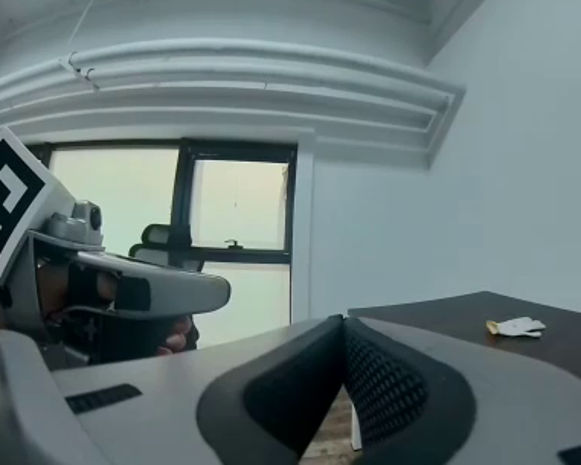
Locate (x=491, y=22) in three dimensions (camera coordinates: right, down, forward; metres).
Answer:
(1.308, -1.420, 0.796)

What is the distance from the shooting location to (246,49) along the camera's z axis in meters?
1.16

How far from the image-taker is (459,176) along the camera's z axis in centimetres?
138.1

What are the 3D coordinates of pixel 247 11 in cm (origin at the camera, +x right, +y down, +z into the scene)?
(-52.2, -208.1, 166.9)

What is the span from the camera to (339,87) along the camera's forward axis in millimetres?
1472

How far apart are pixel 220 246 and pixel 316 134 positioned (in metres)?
1.29

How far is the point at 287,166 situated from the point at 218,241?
3.043 ft

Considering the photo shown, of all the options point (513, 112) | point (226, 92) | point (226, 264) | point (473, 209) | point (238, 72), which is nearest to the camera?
point (513, 112)

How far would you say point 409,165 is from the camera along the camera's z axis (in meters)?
1.82

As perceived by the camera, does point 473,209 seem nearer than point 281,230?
Yes

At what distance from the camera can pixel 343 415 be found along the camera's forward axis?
1357 millimetres

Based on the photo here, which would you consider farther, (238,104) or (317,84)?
(238,104)

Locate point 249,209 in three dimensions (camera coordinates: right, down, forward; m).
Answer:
(-0.377, -0.203, 2.127)

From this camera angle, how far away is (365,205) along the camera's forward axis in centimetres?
180.8

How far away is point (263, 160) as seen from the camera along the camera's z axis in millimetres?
2103

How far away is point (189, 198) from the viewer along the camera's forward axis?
2089 millimetres

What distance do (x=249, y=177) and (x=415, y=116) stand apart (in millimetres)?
1683

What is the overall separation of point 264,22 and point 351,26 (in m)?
0.86

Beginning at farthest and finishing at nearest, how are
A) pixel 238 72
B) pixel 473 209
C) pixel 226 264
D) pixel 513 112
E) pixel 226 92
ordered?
pixel 226 264 → pixel 226 92 → pixel 238 72 → pixel 473 209 → pixel 513 112

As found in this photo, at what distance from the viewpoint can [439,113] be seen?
1.56 meters

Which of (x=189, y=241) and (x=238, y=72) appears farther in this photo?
(x=189, y=241)

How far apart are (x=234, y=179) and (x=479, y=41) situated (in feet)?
7.67

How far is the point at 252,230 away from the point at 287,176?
596mm
